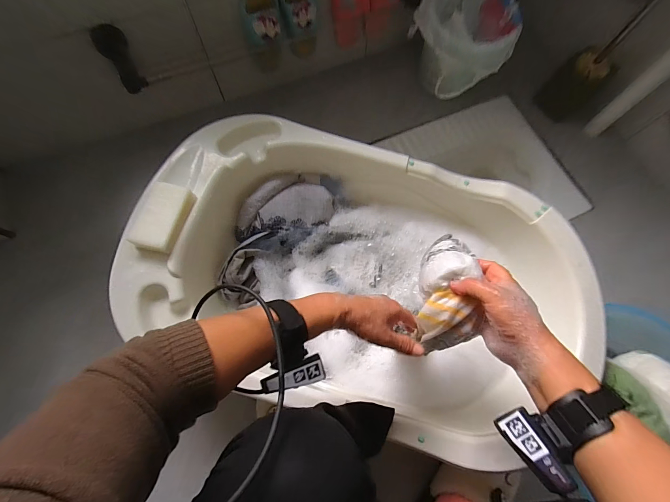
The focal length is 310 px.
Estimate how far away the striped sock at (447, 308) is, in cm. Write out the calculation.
Opposite edges: (450, 234), (444, 349)
Real size ≈ 15.5 cm
Size in the image = √((450 − 444)² + (349 − 234)²) = 115 px
Distance from the camera = focal length × real size ÷ size in the image = 310 × 15.5 ÷ 115 = 41.8 cm
